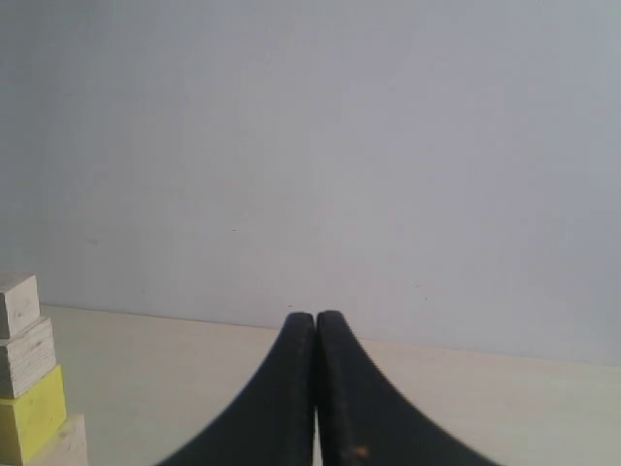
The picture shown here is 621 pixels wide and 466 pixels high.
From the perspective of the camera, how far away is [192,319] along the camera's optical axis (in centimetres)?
81.0

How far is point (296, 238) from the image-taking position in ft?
2.438

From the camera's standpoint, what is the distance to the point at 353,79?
666 mm

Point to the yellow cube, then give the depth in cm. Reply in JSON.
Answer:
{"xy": [31, 416], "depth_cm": 40.4}

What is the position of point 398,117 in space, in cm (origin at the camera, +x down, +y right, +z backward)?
(-13.6, 12.5, -67.2)

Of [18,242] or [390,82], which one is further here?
[18,242]

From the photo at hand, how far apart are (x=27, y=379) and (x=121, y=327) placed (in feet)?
1.287

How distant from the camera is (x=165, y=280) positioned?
79.8 cm

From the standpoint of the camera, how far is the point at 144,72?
0.708 m

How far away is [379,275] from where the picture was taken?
73.9cm

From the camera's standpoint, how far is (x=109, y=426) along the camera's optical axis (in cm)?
56.5

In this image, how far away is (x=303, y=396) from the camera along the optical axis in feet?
0.265

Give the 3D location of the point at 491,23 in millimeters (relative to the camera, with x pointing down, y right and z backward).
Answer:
(-247, 235, -623)

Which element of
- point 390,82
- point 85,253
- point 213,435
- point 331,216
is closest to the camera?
point 213,435

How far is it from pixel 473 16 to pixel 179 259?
22.12 inches

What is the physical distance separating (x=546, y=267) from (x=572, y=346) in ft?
0.440

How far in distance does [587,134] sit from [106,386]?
0.719 metres

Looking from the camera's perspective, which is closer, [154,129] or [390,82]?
[390,82]
